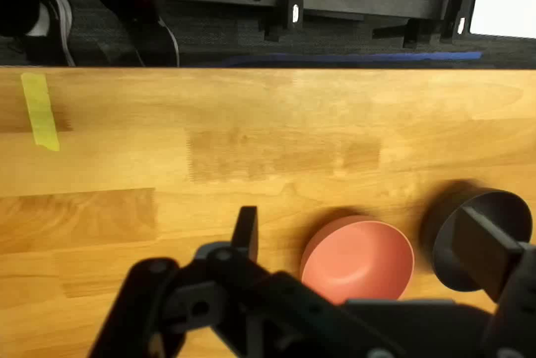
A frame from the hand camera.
To grasp the strip, the gripper must open about 26 millimetres.
From one end to the other, the strip is roughly 87 millimetres.
The distance of the desk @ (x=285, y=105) from the strip @ (x=41, y=112) is about 289 millimetres.
